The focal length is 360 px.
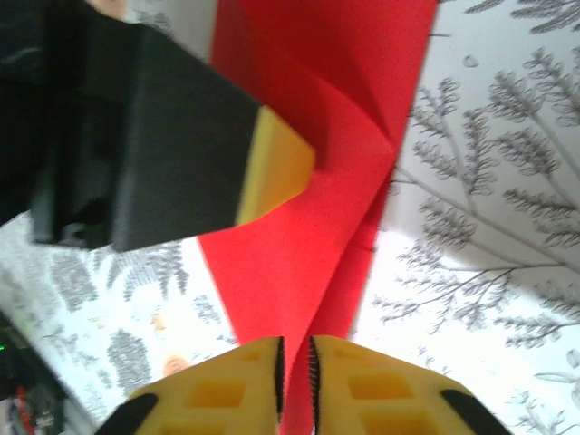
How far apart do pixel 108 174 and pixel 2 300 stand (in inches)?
16.46

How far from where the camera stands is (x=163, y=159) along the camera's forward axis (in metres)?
0.091

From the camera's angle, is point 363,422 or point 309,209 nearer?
point 363,422

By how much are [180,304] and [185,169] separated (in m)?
0.136

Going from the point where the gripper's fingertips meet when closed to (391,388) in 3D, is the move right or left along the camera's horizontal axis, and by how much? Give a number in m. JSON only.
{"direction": "right", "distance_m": 0.018}

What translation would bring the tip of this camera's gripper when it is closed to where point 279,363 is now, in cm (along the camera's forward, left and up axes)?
(-1.9, 0.4, 0.5)

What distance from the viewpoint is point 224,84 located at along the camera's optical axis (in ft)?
0.299

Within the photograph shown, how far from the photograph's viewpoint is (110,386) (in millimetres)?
277

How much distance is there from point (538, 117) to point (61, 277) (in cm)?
34.0

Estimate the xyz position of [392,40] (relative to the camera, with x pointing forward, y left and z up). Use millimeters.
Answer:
(117, -33, 59)

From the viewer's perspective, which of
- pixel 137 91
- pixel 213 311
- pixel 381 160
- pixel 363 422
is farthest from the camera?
pixel 213 311

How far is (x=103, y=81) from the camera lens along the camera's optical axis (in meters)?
0.087

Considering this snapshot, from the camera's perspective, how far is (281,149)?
0.107m

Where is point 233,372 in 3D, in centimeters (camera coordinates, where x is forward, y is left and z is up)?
(7.1, 1.2, -3.1)

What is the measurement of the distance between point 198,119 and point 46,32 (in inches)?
1.40

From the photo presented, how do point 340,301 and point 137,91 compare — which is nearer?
point 137,91

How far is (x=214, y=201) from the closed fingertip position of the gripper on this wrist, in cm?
4.7

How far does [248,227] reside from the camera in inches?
6.52

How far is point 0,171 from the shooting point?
7.2 cm

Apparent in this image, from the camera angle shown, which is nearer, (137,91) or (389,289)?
(137,91)

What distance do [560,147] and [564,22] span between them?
33mm

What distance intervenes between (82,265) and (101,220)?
7.94 inches

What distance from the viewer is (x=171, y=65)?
8.5 centimetres

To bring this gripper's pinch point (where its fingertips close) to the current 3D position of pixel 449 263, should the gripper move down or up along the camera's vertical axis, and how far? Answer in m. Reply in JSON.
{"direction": "up", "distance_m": 0.020}

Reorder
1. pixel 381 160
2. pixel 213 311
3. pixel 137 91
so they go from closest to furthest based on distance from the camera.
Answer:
pixel 137 91, pixel 381 160, pixel 213 311

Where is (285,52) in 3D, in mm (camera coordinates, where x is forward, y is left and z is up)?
(141, 3, 66)

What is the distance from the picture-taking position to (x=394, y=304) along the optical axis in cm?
13.3
